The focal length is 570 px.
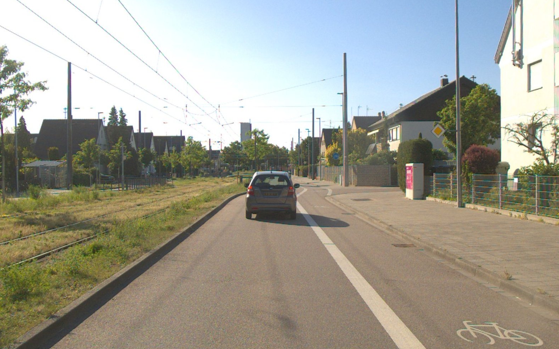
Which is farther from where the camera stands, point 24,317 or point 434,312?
point 434,312

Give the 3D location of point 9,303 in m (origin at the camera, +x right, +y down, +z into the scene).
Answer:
(-2.97, 1.35, 6.34)

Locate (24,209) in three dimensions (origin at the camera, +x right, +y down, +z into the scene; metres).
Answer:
(-9.72, 1.29, 22.00)

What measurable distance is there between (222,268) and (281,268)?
3.26 ft

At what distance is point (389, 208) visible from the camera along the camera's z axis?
22.2 meters

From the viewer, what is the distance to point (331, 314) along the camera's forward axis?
6534 mm

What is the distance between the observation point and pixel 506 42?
30.3 metres

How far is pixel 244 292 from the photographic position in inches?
301

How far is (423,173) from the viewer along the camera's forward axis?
89.7 feet

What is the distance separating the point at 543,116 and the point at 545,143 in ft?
16.1

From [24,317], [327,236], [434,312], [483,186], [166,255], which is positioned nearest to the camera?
[24,317]

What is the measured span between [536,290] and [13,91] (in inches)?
857

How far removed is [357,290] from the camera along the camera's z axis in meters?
7.79

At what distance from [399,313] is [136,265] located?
4524 mm

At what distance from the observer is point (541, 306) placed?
6.96 metres

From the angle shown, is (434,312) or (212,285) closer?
(434,312)

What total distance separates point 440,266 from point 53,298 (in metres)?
6.27

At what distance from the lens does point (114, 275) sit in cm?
822

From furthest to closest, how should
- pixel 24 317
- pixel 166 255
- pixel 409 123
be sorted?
pixel 409 123
pixel 166 255
pixel 24 317

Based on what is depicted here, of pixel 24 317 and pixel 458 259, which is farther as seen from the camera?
pixel 458 259

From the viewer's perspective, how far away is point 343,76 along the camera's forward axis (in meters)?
54.5

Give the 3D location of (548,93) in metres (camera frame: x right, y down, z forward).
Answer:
(12.16, -3.49, 25.85)

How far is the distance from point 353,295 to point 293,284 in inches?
40.8
